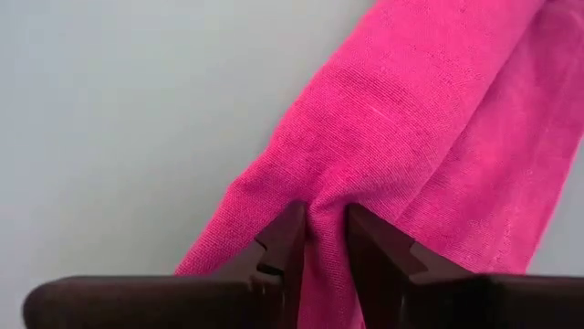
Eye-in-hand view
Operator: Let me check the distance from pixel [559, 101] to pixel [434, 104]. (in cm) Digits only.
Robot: 6.8
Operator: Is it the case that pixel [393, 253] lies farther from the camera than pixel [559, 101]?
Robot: No.
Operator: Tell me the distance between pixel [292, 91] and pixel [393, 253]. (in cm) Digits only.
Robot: 7.4
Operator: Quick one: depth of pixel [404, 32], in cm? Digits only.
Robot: 11.2
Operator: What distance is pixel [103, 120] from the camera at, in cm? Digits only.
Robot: 10.6
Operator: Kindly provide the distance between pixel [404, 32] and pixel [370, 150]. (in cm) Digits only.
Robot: 4.9
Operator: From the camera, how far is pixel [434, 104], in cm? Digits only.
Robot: 10.8
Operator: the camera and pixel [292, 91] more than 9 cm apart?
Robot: Yes.
